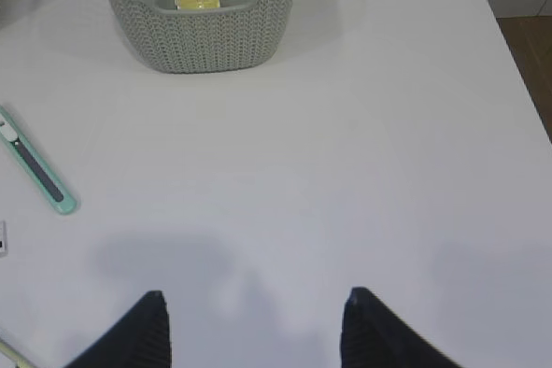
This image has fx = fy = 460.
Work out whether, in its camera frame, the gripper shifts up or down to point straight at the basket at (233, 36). Up.
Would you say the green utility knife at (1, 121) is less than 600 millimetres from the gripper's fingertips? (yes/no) Yes.
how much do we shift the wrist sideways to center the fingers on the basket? Left 9 millimetres.
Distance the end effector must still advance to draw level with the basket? 284 millimetres.
